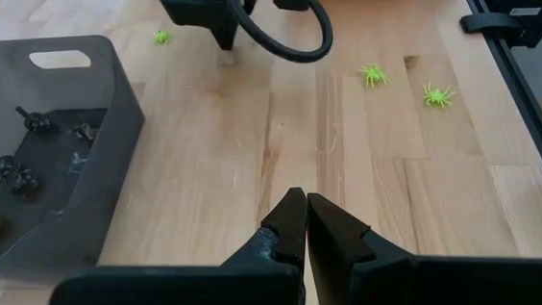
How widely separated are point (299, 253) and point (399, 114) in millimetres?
263

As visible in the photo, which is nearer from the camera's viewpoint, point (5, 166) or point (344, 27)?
point (5, 166)

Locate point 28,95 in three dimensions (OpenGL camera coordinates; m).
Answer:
(-0.243, 0.057, -0.309)

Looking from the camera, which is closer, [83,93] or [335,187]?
[335,187]

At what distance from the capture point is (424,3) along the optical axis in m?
0.388

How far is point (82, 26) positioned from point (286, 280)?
506 millimetres

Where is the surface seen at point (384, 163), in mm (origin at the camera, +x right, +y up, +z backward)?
(97, -9, -264)

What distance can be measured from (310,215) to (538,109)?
31.2 cm

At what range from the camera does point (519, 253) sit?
215 mm

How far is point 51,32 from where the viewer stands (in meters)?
0.424

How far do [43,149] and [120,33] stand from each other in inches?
7.41

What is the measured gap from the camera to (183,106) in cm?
32.3

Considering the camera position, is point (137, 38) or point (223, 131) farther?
point (137, 38)

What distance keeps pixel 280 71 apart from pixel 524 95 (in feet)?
0.782

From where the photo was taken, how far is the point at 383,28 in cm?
36.6

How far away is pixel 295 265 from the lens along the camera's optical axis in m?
0.057

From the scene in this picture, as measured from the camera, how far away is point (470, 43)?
0.339m

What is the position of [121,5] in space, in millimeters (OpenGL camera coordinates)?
(-216, 213, -448)

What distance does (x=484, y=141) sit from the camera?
26.7 centimetres

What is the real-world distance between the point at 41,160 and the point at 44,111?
0.200ft

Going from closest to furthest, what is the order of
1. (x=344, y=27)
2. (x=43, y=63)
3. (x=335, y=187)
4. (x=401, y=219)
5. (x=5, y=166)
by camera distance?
(x=401, y=219) < (x=335, y=187) < (x=5, y=166) < (x=43, y=63) < (x=344, y=27)

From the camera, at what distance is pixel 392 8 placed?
388mm

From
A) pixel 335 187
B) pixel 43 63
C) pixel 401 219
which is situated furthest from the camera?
pixel 43 63
